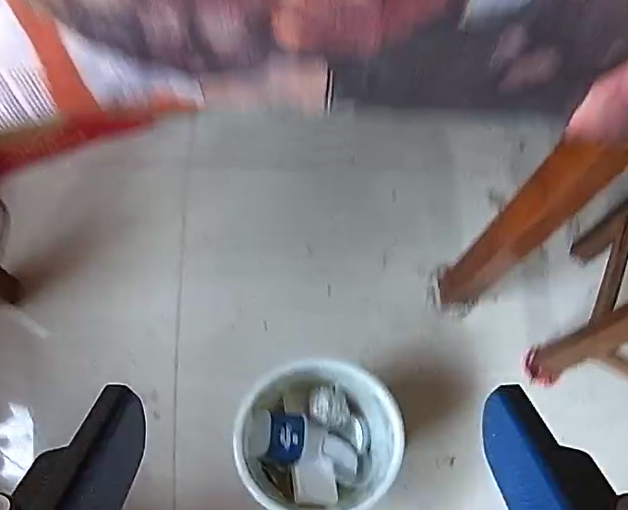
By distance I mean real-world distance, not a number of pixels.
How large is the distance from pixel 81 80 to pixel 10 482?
26.30 inches

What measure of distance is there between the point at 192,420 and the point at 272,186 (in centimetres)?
37.3

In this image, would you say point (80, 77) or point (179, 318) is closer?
point (80, 77)

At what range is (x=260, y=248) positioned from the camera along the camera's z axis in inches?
33.02

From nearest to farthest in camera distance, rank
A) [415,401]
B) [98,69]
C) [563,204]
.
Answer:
[98,69] < [563,204] < [415,401]

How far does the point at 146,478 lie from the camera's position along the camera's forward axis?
0.709 meters

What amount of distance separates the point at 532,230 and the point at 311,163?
438 millimetres

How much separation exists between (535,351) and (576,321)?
98 millimetres

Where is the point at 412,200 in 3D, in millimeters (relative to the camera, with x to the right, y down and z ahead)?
(155, -85, 886)

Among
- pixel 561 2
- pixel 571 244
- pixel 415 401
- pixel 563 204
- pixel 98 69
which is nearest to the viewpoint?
pixel 561 2

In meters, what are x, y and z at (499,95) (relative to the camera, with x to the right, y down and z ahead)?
(0.102, -0.087, 0.292)

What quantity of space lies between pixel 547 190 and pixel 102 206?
0.650 m

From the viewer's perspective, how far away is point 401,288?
2.734ft

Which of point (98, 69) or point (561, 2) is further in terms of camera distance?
point (98, 69)

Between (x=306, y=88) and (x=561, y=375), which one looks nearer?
(x=306, y=88)

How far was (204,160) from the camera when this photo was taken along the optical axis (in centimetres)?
88.2

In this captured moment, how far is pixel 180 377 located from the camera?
0.763 m

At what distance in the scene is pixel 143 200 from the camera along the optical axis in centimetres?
85.0

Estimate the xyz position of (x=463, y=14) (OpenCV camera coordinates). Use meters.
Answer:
(0.067, -0.107, 0.232)

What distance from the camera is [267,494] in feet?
1.844

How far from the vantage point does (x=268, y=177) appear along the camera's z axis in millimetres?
880

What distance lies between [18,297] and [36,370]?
0.381 ft

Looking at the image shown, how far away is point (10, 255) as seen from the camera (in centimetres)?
80.1
